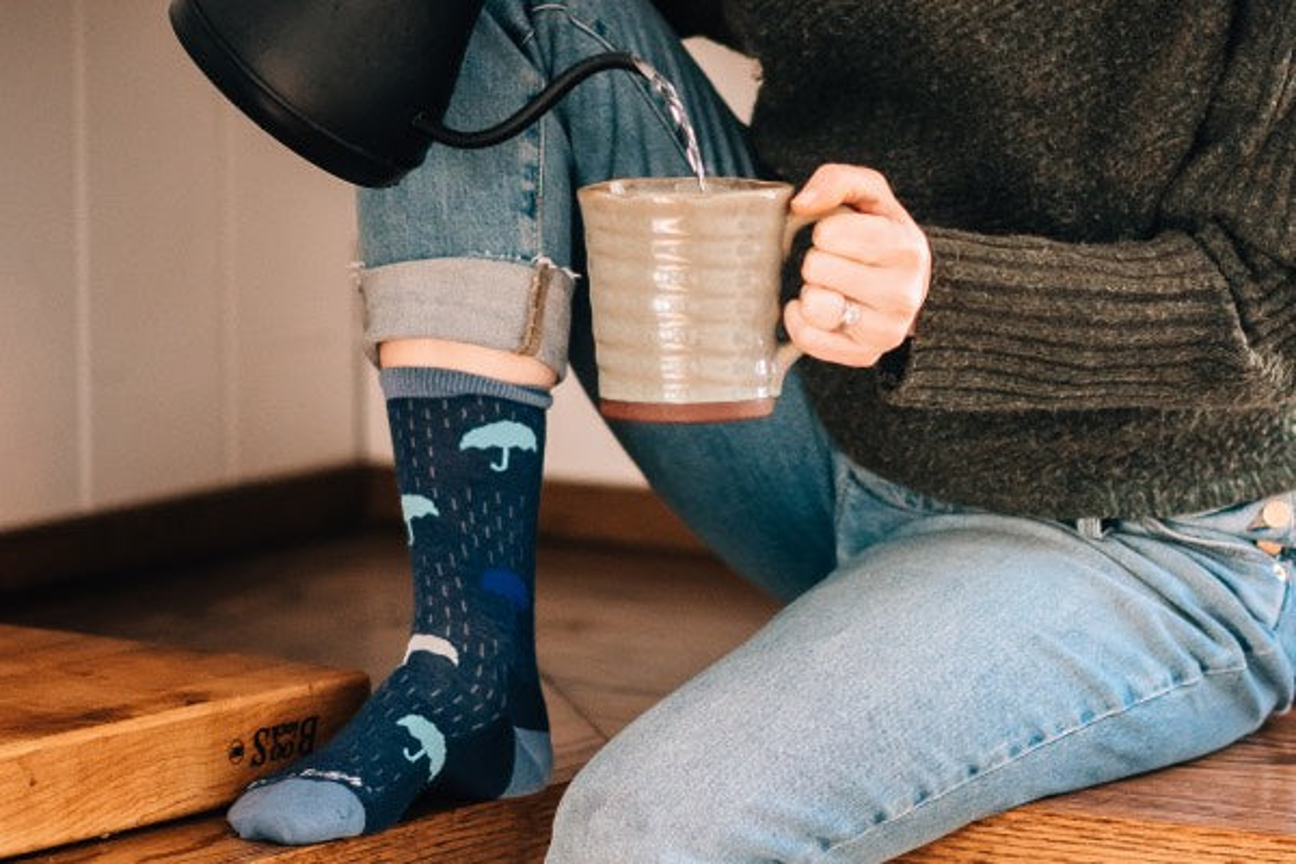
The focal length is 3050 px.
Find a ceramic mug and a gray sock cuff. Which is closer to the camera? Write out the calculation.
Ceramic mug: at (687, 297), depth ≈ 153.4 cm
Gray sock cuff: at (454, 385), depth ≈ 177.6 cm
Depths: 153.4 < 177.6
Answer: ceramic mug
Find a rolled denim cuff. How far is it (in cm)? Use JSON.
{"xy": [471, 305], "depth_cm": 176.9}
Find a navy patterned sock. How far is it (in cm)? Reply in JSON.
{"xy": [454, 627], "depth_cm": 179.8}
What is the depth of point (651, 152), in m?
1.879
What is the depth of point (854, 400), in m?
1.871
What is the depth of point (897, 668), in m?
1.699
